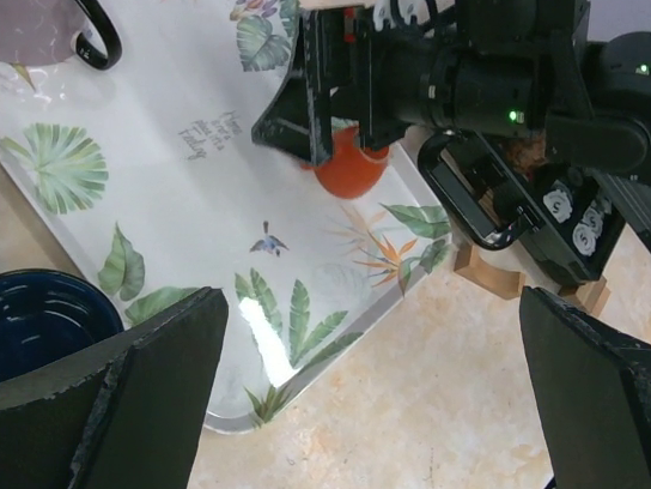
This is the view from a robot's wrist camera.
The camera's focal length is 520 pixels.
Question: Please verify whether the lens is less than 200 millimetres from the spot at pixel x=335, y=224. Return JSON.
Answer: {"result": false}

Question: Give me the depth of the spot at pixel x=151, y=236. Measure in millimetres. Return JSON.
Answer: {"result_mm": 400}

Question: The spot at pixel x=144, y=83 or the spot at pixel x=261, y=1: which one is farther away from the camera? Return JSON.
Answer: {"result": "spot at pixel x=261, y=1"}

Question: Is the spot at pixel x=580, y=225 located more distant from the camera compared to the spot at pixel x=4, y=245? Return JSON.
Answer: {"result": true}

